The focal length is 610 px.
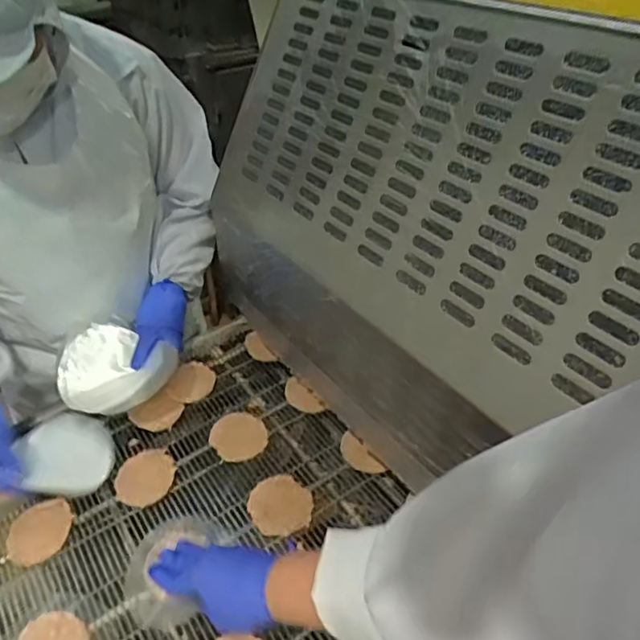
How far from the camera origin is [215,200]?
0.854 metres

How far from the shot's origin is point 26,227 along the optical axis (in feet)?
2.428

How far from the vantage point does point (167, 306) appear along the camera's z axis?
83.8 cm

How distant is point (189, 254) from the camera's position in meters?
0.892

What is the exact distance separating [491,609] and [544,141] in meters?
0.344

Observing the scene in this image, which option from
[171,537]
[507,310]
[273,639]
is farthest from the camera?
[171,537]

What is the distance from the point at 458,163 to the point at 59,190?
1.585ft

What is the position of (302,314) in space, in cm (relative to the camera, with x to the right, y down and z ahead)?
(-2.0, -0.6, 71.2)

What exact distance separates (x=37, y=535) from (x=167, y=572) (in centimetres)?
18.0

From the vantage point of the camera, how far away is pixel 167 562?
0.637 m

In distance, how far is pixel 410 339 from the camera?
0.554m

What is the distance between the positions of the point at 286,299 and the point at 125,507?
308 mm

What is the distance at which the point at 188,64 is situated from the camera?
2.088 meters

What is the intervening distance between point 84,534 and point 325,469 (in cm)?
28.2

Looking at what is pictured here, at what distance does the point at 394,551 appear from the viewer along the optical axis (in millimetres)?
430

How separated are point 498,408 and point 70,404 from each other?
0.581 meters

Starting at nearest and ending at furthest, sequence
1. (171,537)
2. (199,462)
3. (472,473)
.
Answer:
(472,473)
(171,537)
(199,462)

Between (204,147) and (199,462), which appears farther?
(204,147)

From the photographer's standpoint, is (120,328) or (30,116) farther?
(120,328)

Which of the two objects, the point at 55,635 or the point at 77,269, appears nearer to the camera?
the point at 55,635

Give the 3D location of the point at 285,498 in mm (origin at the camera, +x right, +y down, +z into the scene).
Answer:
(-39, 203, 693)

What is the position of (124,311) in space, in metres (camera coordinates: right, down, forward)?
(-0.276, -0.012, 0.855)

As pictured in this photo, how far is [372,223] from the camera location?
1.970 ft
